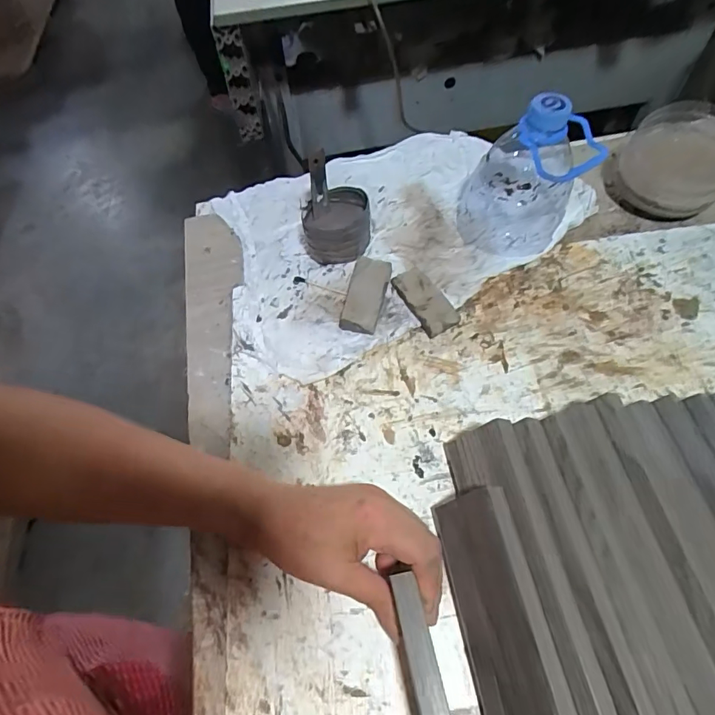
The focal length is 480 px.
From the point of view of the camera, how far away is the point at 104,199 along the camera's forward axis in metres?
2.133

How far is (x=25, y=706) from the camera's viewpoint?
16.7 centimetres

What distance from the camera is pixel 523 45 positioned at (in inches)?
50.39

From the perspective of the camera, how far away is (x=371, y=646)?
0.316 meters

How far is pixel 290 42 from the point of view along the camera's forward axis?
1.911 m

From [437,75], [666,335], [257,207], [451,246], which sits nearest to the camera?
[666,335]

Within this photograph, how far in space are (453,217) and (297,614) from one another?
39.1cm

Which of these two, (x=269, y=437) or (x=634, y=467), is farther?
(x=269, y=437)

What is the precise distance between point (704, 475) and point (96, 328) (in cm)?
211.2

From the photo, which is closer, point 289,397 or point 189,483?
point 189,483

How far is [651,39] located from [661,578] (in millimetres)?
1592

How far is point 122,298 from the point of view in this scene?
6.448ft

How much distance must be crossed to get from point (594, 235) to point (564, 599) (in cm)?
35.9

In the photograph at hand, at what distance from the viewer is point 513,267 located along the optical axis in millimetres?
468

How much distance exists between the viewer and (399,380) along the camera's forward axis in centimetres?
41.5

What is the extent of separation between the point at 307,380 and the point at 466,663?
0.756 feet

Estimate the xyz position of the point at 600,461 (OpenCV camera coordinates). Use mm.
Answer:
(161, 69, 330)

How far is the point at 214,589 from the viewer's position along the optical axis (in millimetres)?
339

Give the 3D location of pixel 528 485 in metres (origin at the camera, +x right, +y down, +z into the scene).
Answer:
(0.111, 0.084, 0.322)

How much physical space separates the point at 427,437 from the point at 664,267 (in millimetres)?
288

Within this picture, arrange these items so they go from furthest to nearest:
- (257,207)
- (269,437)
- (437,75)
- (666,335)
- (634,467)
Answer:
(437,75), (257,207), (666,335), (269,437), (634,467)

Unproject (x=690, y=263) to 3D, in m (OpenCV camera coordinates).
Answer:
(0.312, -0.089, 0.467)

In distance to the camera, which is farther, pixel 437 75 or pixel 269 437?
pixel 437 75
